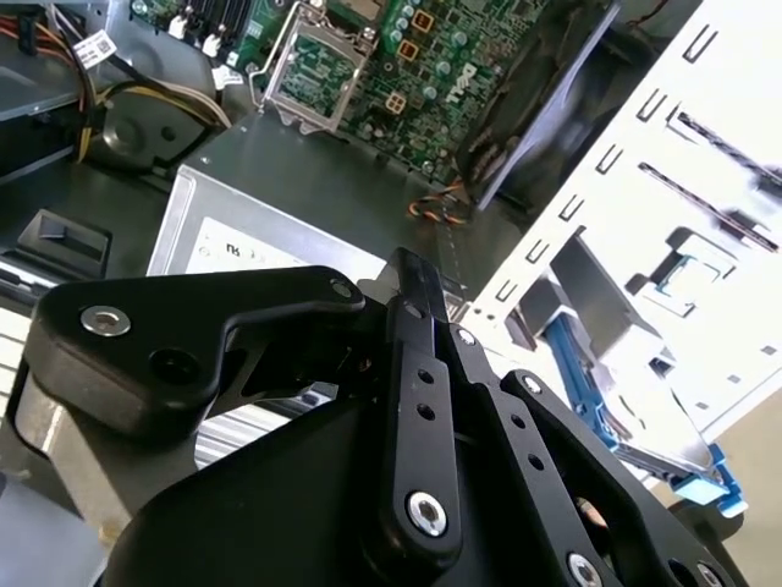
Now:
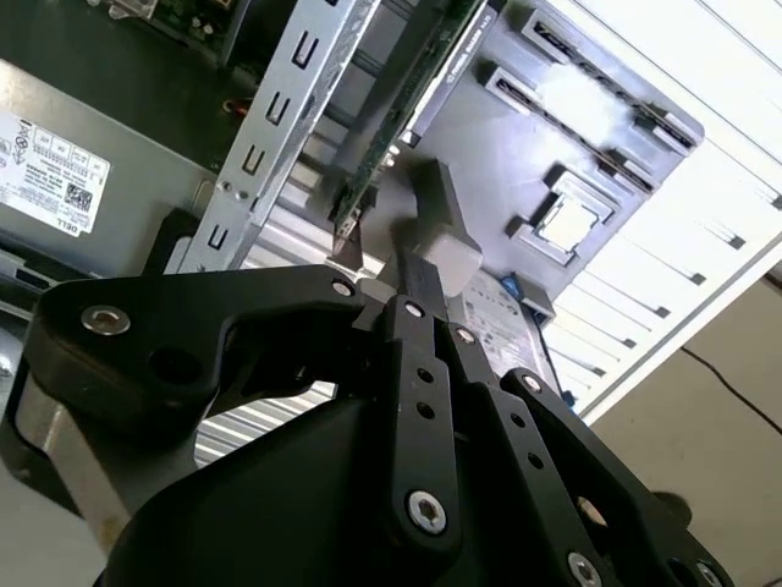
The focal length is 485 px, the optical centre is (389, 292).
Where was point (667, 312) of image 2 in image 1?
[773, 350]
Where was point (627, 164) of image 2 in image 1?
[756, 228]
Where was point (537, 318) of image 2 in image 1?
[659, 366]
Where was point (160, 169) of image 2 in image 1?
hidden
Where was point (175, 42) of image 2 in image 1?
[345, 142]
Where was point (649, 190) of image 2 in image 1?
[774, 249]
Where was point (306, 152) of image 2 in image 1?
hidden
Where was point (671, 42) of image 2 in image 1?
out of view
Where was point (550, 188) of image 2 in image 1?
[675, 250]
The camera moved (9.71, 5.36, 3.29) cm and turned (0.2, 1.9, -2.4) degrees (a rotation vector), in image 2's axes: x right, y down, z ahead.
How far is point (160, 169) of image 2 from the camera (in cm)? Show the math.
In image 1: hidden, so can't triangulate
Depth by eye ≈ 20.0 cm
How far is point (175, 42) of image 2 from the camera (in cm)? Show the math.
In image 1: (345, 142)
Lens distortion: small
Without the rotation = (345, 142) rotated by (-0.2, -1.9, 2.4) degrees = (335, 141)
Parallax in x = 335 - 175 = 160 px
Pixels from centre = 335 - 389 = -54 px
Depth = (focal length * move right - pixels from centre * move ahead) / parallax = (485 * 9.71 - (-54) * 3.29) / 160 = (4709.35 - (-177.66)) / 160 = 4887.01 / 160 = 30.5 cm
